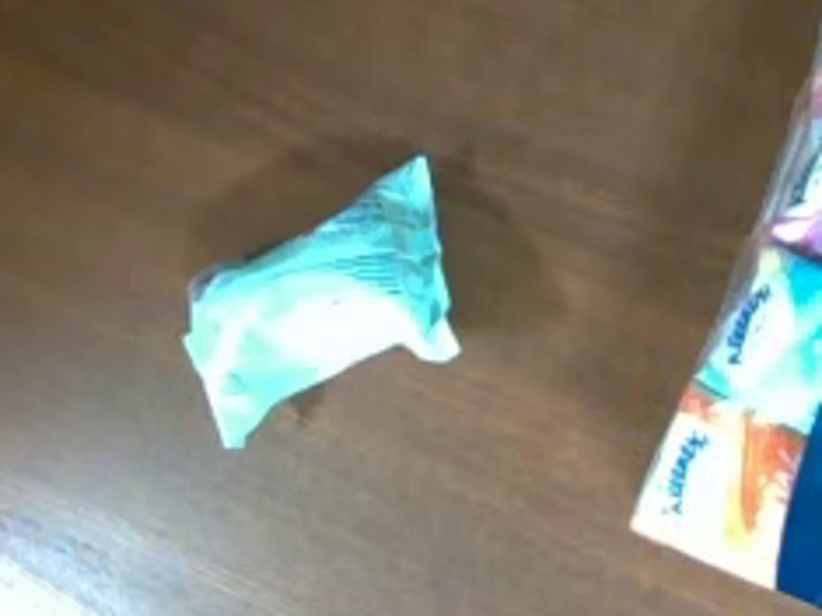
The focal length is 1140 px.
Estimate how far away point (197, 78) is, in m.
0.51
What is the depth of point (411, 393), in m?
0.46
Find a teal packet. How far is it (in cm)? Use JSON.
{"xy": [334, 295], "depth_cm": 43.1}
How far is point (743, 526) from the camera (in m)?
0.36
